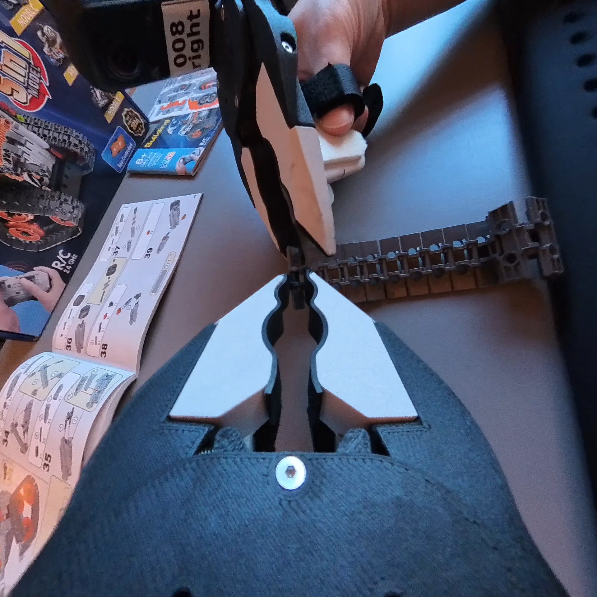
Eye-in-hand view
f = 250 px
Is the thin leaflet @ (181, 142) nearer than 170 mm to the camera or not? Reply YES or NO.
NO
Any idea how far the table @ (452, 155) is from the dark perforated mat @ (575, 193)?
77 mm
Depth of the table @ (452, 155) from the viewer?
178 mm
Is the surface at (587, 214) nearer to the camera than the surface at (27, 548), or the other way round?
The surface at (587, 214)
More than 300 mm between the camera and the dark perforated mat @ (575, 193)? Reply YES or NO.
NO
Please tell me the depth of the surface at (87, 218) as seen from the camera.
299 mm
